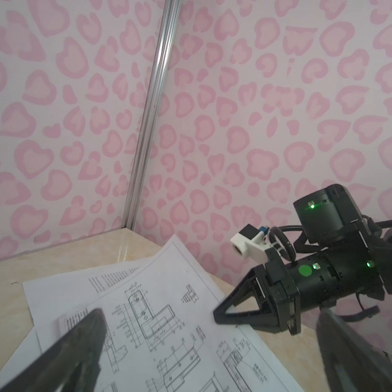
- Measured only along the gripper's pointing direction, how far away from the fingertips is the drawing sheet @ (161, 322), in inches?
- 4.9 inches
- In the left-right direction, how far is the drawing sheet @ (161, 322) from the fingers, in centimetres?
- Left: 5.8 centimetres
